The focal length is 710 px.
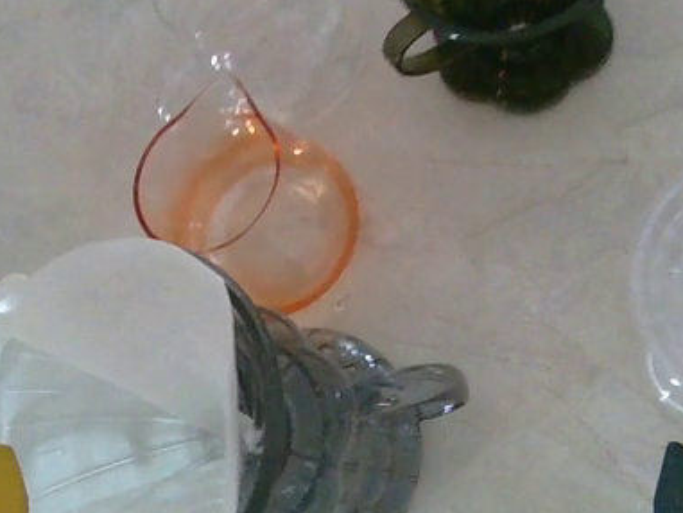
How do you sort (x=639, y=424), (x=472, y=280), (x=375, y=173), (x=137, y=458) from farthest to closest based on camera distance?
(x=375, y=173) → (x=472, y=280) → (x=639, y=424) → (x=137, y=458)

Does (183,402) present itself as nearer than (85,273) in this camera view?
Yes

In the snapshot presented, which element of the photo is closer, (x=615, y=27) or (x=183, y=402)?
(x=183, y=402)

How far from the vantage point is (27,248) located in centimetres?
45.0

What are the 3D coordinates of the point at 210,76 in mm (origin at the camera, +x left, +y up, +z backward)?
(84, 116, -445)

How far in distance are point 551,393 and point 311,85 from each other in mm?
221

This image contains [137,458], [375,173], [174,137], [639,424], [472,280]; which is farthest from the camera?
[174,137]

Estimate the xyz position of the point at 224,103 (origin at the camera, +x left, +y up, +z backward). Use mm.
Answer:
(73, 96, -434)

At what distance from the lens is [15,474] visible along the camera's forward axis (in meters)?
0.093

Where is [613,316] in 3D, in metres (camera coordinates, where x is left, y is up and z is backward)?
(-0.127, -0.028, -0.331)

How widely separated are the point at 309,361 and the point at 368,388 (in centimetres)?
2.7

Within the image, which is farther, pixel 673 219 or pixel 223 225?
pixel 223 225

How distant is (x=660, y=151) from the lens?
34.5 cm

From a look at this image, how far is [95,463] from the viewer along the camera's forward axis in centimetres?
18.5

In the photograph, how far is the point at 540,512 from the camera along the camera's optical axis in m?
0.318

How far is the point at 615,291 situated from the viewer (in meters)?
0.334

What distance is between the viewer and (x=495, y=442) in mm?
332

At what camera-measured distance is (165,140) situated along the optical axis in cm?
44.0

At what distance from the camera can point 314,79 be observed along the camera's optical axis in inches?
16.50

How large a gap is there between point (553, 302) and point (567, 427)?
58mm

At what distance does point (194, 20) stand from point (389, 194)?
193mm

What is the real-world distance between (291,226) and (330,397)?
0.158 metres

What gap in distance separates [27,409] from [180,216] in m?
0.223
